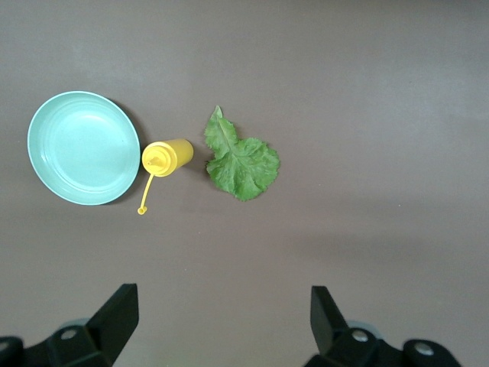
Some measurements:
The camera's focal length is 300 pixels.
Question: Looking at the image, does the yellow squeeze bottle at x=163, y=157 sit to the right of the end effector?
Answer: no

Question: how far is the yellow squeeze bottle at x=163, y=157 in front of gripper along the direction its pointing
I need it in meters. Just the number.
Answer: 0.235

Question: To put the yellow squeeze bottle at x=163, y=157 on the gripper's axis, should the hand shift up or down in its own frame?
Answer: up

